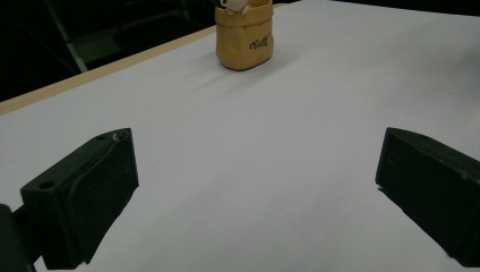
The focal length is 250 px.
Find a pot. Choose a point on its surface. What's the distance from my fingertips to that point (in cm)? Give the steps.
Where the fingertips would meet: pixel (262, 140), depth ~ 11.2 cm
Pot: pixel (245, 36), depth ~ 31.6 cm
Ahead = object depth - fingertip depth = 31.6 - 11.2 = 20.4 cm
Right of the fingertips ~ -0.4 cm
Down from the fingertips ~ -13.0 cm
Total distance = sqrt(ahead**2 + right**2 + down**2) = sqrt(20.4**2 + (-0.4)**2 + (-13.0)**2) = 24.2 cm
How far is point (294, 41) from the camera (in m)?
0.413
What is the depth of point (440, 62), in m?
0.316
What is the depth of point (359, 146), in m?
0.217
